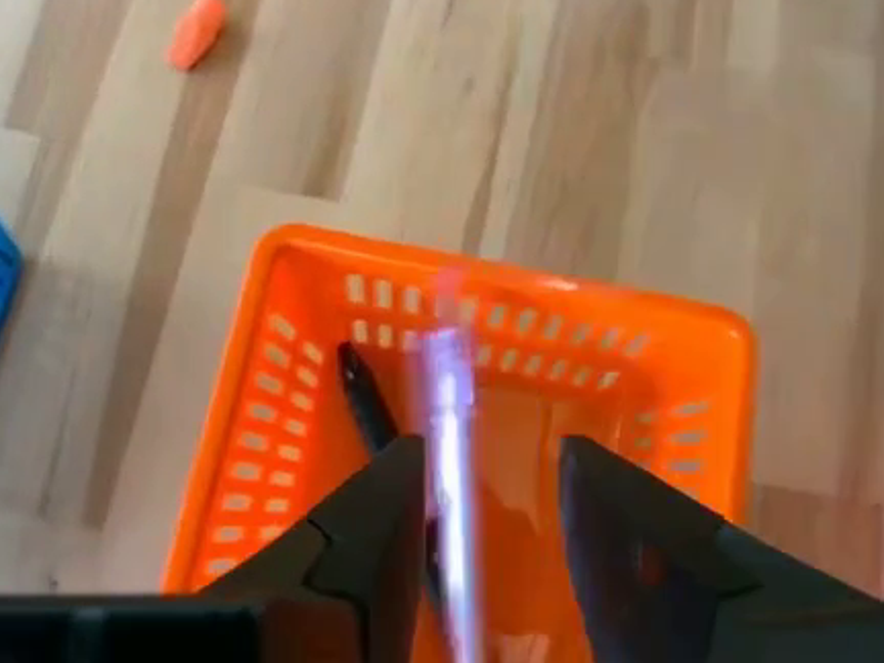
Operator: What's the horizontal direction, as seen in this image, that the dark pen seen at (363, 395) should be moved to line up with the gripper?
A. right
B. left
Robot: A. right
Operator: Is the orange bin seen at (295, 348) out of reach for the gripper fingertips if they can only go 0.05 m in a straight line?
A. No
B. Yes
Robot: B. Yes
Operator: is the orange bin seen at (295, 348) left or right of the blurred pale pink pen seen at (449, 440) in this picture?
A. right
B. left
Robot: B. left
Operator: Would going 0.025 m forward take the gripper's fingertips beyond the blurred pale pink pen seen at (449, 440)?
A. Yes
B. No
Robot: B. No
